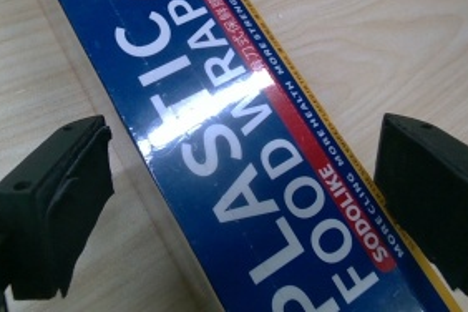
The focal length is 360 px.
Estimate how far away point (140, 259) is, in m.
0.121
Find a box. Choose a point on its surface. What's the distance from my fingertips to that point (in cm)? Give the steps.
Where the fingertips would meet: at (240, 133), depth: about 11.2 cm
Box: at (264, 185), depth: about 8.4 cm
Ahead = object depth - fingertip depth = 8.4 - 11.2 = -2.8 cm
Right of the fingertips: about 0.3 cm
Down from the fingertips: about 1.0 cm
Distance = sqrt(ahead^2 + right^2 + down^2) = sqrt((-2.8)^2 + 0.3^2 + 1.0^2) = 3.0 cm
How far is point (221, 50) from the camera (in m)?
0.094
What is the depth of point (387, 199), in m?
0.085
